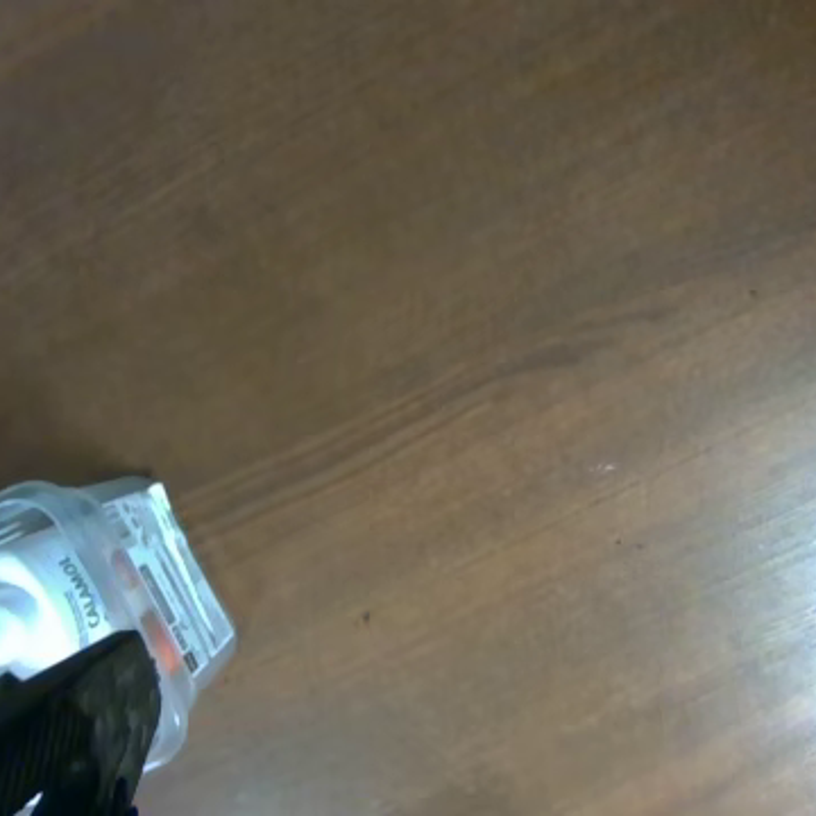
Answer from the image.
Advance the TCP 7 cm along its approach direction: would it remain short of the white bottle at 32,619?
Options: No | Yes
Yes
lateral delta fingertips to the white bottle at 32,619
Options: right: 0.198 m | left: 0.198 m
left: 0.198 m
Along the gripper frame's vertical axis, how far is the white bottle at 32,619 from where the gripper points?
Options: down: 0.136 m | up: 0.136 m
down: 0.136 m
